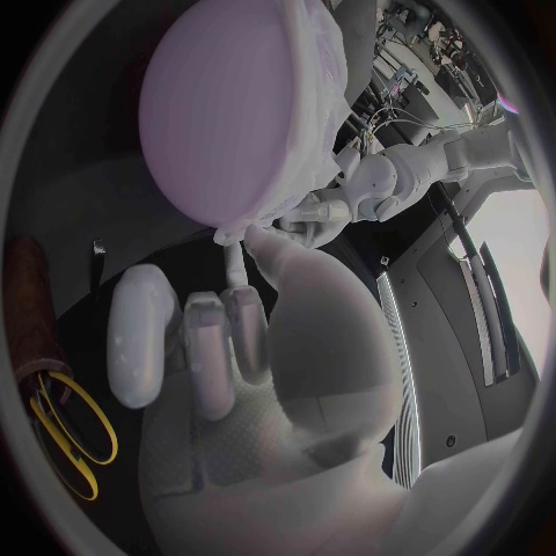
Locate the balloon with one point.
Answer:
(221, 104)

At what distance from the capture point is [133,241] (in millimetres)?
169
